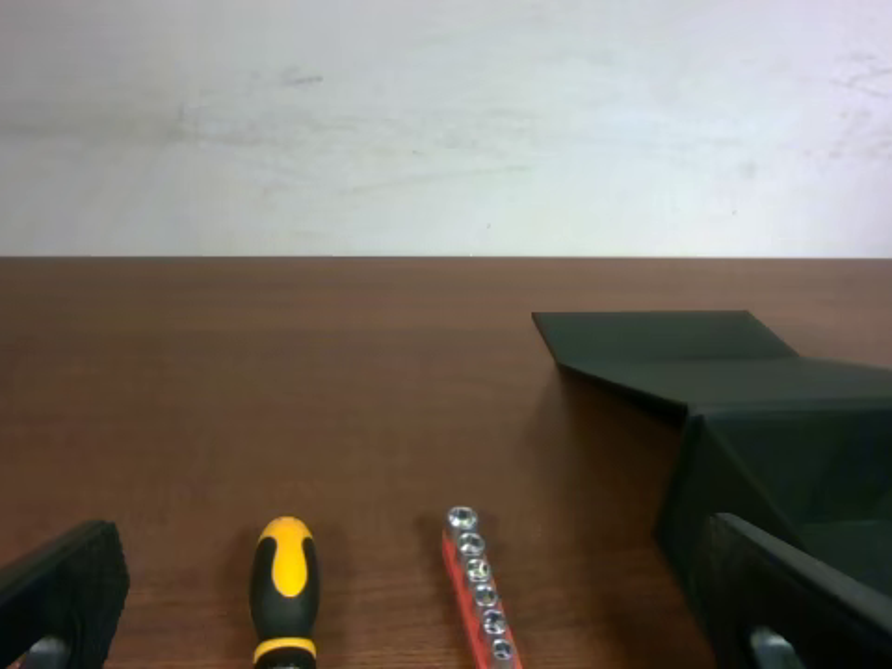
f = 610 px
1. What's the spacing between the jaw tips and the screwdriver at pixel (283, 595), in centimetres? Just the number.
17.5
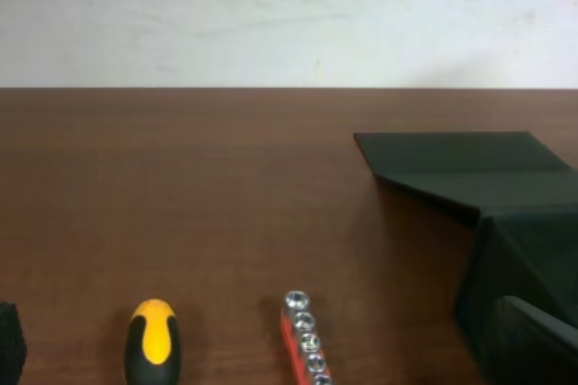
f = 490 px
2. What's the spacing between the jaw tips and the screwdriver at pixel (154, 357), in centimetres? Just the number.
17.6
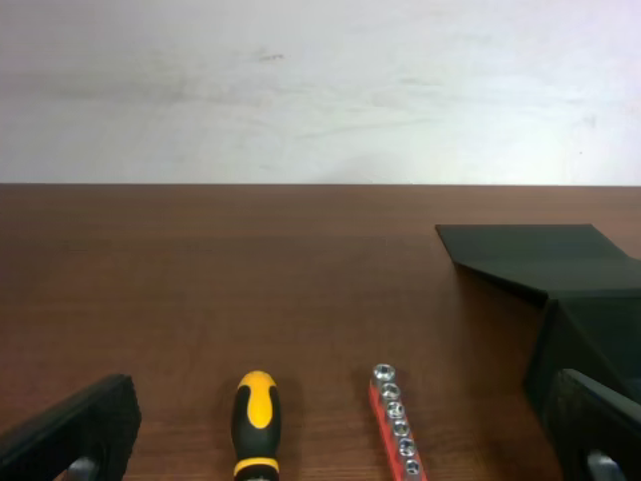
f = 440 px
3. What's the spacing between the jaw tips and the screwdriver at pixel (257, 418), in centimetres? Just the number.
17.7
